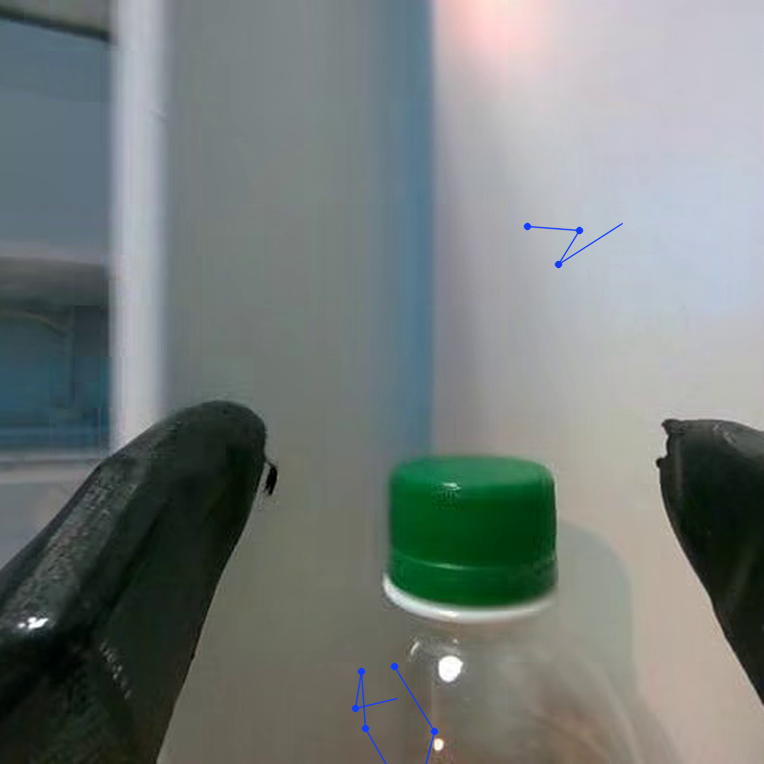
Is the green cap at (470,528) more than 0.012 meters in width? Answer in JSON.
{"answer": true}

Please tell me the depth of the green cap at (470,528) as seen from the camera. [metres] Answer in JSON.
{"answer_m": 0.089}

